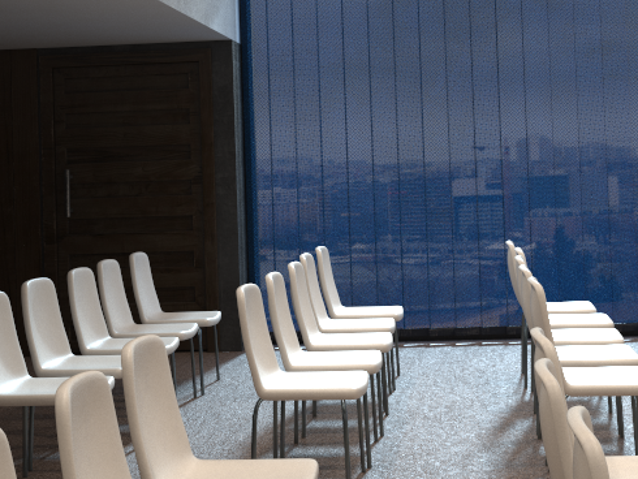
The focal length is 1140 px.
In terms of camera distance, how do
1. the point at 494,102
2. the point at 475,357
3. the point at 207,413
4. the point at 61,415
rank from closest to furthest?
the point at 61,415
the point at 207,413
the point at 475,357
the point at 494,102

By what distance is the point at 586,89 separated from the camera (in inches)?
349

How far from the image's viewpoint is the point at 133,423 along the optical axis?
11.2 feet

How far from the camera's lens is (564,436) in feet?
8.74

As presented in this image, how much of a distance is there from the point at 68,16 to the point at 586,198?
4.18 m

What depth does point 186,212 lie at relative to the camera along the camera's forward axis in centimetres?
913

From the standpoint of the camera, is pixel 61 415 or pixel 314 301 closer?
pixel 61 415

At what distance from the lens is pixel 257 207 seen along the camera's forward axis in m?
9.26

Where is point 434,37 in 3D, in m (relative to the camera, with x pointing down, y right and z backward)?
(-1.62, 0.92, -9.00)

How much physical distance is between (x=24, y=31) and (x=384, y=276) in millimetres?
3328

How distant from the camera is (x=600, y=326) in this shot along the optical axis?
649 centimetres

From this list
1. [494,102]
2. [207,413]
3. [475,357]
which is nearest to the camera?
[207,413]

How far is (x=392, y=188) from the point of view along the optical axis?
359 inches

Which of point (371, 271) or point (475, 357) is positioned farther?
point (371, 271)

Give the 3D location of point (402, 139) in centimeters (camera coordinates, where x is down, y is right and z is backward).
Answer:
(-80, 67, -907)

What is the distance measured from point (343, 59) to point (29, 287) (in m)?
4.03

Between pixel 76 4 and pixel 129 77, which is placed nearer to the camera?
pixel 76 4

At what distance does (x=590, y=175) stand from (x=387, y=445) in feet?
12.6

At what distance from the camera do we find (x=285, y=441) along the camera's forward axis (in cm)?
605

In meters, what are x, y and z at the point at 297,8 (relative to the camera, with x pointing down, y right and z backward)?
(-1.86, -0.18, -9.10)

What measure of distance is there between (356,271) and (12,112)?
3036mm

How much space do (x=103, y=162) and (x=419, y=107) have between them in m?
2.57

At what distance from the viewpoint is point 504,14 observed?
890 centimetres
